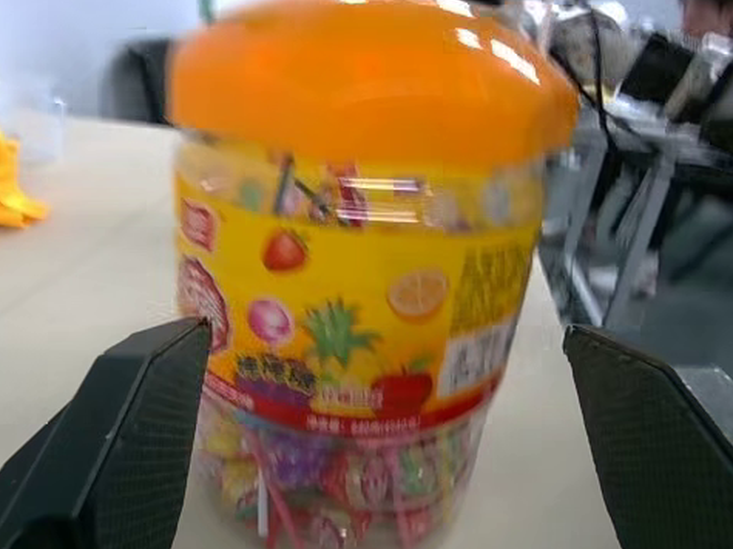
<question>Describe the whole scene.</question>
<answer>A clear plastic jar of wrapped lollipops with an orange lid and a yellow fruit-printed label stands on a pale table, between two dark gripper fingers. Something bright yellow-orange lies at the left edge. In the blurry background on the right are a metal-framed table or stand, cables and assorted clutter.</answer>
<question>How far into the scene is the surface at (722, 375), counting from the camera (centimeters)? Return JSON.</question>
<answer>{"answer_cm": 7.5}</answer>
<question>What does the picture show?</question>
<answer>A robot gripper's dark fingers are on either side of a large orange-lidded jar of lollipops on a pale table.</answer>
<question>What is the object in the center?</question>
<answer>It's a clear jar of wrapped lollipops with an orange lid.</answer>
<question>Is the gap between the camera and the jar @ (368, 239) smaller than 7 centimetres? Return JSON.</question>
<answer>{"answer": false}</answer>
